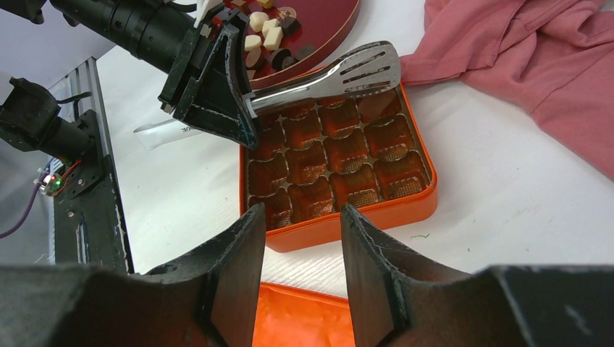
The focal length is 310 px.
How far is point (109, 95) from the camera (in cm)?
62.3
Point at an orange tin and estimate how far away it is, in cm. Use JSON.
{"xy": [339, 155], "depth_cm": 33.9}
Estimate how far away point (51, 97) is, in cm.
47.5
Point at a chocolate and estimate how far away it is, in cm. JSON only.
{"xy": [282, 53], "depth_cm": 45.4}
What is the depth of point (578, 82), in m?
0.29
